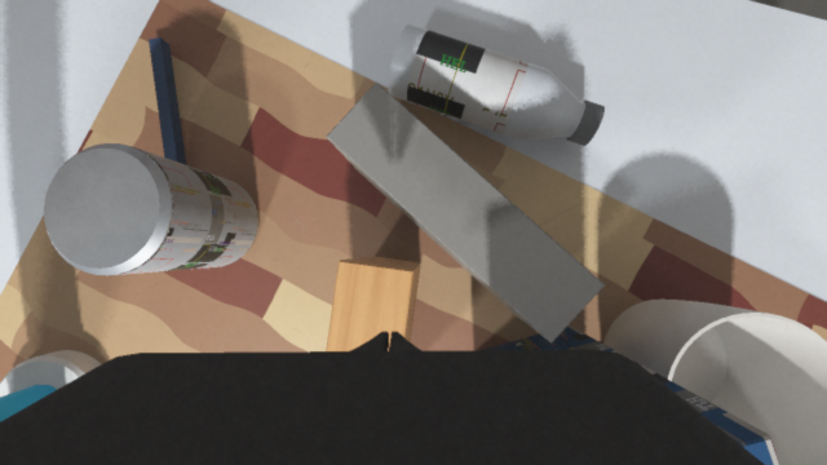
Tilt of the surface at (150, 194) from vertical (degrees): 89 deg
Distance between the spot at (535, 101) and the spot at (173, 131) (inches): 11.3 inches
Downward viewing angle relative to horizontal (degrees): 86 deg
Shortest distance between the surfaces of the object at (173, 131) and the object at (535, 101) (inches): 7.1 inches
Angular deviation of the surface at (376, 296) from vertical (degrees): 90 deg
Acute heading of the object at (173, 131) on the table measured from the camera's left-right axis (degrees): 80 deg
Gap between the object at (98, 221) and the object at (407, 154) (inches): 3.5 inches
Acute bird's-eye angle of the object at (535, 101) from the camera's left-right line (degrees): 20 deg
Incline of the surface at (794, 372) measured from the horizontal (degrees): 89 deg
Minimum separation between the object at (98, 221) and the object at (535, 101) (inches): 5.5 inches
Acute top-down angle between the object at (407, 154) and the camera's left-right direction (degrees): 43 deg
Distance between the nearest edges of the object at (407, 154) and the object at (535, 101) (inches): 0.9 inches
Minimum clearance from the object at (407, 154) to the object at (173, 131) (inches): 5.7 inches
